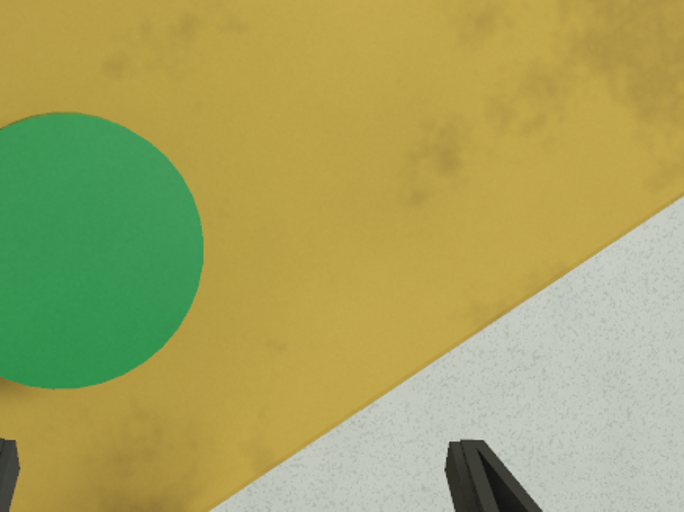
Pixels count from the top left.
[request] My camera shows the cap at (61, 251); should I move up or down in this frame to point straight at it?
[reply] up
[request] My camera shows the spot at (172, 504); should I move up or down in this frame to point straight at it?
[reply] down
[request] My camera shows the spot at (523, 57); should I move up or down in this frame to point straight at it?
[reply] up
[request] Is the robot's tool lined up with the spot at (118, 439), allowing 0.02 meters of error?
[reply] no
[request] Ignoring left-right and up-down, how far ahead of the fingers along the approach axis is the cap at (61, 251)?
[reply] 0.031 meters
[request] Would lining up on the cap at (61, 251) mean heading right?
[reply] no
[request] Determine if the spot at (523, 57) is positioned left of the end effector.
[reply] no
